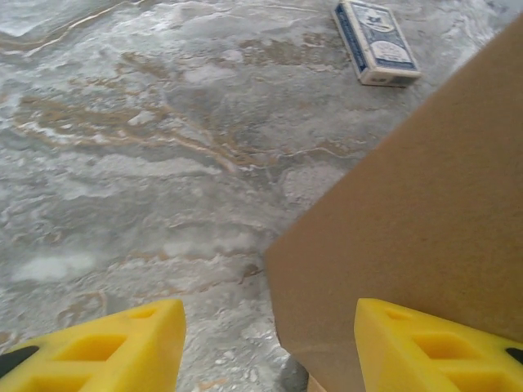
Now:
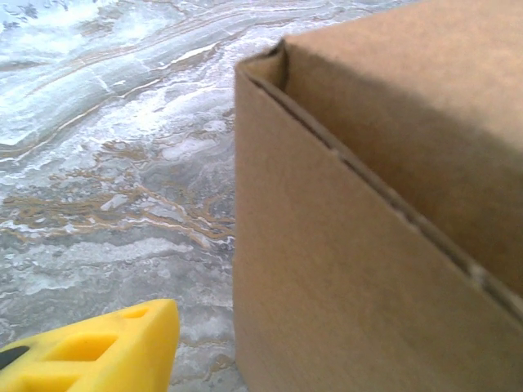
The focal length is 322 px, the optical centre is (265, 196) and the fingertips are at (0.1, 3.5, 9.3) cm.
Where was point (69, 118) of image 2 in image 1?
[79, 16]
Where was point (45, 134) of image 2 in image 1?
[55, 30]
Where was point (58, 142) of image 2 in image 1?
[71, 43]
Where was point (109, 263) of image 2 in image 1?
[144, 177]
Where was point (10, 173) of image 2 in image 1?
[22, 69]
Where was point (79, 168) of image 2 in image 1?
[100, 77]
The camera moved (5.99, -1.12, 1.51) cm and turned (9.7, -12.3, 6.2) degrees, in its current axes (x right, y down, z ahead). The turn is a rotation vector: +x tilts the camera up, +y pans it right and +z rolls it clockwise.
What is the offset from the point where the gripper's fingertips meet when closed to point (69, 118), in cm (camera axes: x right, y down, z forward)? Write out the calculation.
Same point in image 1: (79, 16)
Lens distortion: small
With the camera's turn undone = (79, 16) rotated by (-9.7, 12.3, -6.2) degrees = (159, 109)
Disparity in x = 159 - 69 = 90 px
Pixels from centre = 159 - 265 = -106 px
Depth = (focal length * move right - pixels from centre * move ahead) / disparity = (322 * 5.99 - (-106) * 1.51) / 90 = (1928.78 - (-160.06)) / 90 = 2088.84 / 90 = 23.2 cm
Right of the camera: about -14.4 cm
Down from the camera: about -5.7 cm
From the fingertips = (right, down, depth) - fingertips = (-14.4, -5.7, 23.2) - (0.1, 3.5, 9.3) = (-14.5, -9.2, 13.9) cm
Between the fingers? no
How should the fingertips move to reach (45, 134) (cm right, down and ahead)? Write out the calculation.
Same point in image 1: (55, 30)
Lens distortion: small
With the camera's turn undone = (55, 30) rotated by (-9.7, 12.3, -6.2) degrees = (141, 123)
Disparity in x = 141 - 45 = 96 px
Pixels from centre = 141 - 265 = -124 px
Depth = (focal length * move right - pixels from centre * move ahead) / disparity = (322 * 5.99 - (-124) * 1.51) / 96 = (1928.78 - (-187.24)) / 96 = 2116.02 / 96 = 22.0 cm
Right of the camera: about -15.2 cm
Down from the camera: about -4.3 cm
From the fingertips = (right, down, depth) - fingertips = (-15.2, -4.3, 22.0) - (0.1, 3.5, 9.3) = (-15.3, -7.8, 12.7) cm
Between the fingers? no
